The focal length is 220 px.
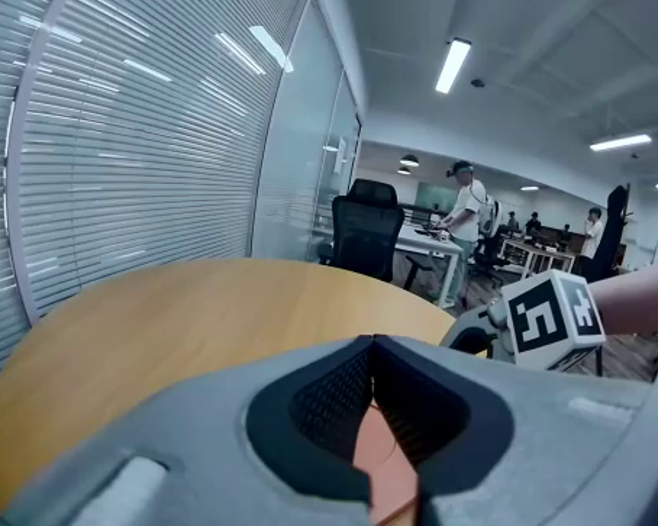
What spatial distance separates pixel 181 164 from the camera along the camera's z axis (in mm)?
746

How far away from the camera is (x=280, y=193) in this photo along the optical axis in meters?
1.574

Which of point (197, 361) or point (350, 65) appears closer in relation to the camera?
point (197, 361)

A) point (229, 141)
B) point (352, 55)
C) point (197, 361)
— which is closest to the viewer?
point (197, 361)

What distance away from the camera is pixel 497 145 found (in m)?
3.190

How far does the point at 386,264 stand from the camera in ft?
5.143

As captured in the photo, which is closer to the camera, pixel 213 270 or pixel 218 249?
pixel 213 270

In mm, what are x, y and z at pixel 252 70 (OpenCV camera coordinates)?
(-432, -929, 846)

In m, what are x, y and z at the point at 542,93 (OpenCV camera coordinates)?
(3.752, -3.022, 2.008)

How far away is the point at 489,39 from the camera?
5.175 ft

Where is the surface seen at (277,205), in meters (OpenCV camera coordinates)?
(-0.386, -0.416, 1.585)

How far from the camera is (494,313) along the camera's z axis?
0.182 metres

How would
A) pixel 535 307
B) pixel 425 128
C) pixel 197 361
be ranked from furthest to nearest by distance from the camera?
pixel 425 128, pixel 197 361, pixel 535 307

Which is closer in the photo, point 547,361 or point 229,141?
point 547,361

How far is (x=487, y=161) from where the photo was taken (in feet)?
11.055

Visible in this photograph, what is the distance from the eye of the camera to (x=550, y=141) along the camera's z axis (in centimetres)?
273.4

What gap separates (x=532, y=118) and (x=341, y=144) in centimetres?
426.8

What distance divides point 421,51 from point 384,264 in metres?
3.536

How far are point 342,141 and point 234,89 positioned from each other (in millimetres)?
2276

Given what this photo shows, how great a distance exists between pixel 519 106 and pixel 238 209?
537.9cm

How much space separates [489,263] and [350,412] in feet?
12.981

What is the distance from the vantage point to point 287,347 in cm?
43.7

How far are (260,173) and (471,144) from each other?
4.277 m
